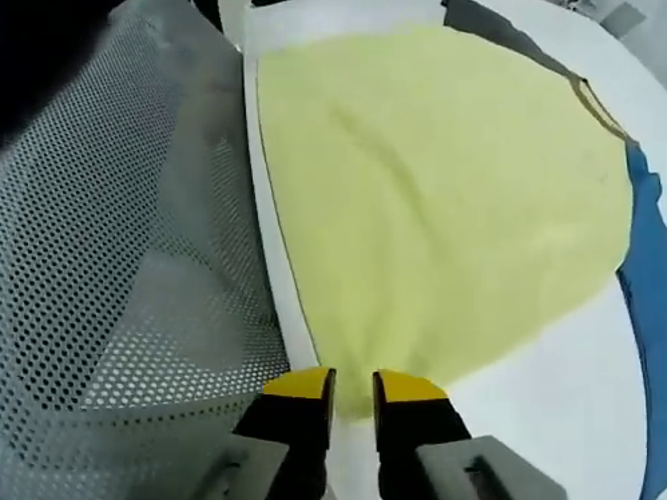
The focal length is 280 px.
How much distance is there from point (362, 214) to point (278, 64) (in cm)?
21.9

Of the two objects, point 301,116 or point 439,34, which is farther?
point 439,34

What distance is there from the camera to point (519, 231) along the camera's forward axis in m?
0.167

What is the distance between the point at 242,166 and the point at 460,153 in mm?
178

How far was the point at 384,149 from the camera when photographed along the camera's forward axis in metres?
0.202

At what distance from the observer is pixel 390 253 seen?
17.2 centimetres

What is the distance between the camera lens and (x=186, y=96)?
0.197 m

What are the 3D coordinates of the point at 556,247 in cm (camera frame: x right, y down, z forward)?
(16.2, 0.0, 15.9)

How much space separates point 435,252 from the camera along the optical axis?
6.66 inches

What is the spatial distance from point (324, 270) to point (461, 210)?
10.1cm

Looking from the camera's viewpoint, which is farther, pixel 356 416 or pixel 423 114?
pixel 423 114

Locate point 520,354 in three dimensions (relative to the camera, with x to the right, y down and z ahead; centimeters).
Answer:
(11.5, 6.6, 13.9)

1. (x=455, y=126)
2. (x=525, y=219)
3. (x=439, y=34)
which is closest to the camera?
(x=525, y=219)

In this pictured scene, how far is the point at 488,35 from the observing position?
269mm

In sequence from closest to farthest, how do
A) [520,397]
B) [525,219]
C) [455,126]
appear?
[520,397] < [525,219] < [455,126]

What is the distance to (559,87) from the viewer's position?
0.224m

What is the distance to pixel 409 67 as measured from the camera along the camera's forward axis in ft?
0.794

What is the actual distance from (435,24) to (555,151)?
0.259 metres

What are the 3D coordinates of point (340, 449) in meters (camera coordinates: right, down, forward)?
(0.003, 0.115, 0.133)

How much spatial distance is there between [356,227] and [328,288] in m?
0.043

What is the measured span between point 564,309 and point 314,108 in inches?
10.12

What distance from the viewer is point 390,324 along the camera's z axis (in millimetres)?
157

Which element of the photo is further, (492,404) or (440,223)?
(440,223)
